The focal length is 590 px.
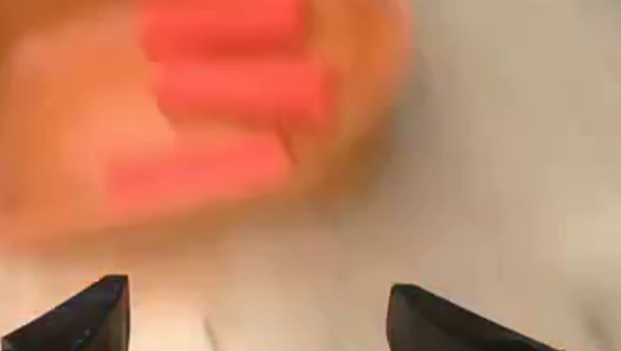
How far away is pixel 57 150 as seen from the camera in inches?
10.24

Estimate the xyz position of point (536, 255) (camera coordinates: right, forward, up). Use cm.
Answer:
(7.6, 21.5, -2.8)

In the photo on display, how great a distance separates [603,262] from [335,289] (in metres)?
0.09

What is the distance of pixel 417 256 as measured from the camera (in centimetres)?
22.1

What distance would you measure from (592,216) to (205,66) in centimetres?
15.9

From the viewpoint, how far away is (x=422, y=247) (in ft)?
0.73

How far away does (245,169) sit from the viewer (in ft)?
0.69

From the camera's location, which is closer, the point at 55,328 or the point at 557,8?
the point at 55,328

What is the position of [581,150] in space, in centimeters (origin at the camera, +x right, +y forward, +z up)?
(9.5, 22.9, 0.8)

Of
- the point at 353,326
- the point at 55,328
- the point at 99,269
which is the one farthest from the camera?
the point at 99,269

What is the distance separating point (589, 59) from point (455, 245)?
3.53 inches

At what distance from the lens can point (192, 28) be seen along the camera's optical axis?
0.27m

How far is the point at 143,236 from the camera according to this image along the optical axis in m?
0.24

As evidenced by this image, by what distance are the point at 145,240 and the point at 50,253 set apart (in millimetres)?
45

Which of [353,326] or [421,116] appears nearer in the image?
[353,326]

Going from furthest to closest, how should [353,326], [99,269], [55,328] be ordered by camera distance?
[99,269]
[353,326]
[55,328]

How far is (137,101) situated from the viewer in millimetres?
265

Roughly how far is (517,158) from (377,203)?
53mm

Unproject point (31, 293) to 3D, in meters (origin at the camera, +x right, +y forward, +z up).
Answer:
(-0.120, 0.238, -0.051)

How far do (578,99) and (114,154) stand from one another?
0.19 meters

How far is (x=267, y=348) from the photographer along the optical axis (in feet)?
0.70

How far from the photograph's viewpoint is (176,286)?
22.9cm

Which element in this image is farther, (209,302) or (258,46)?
(258,46)
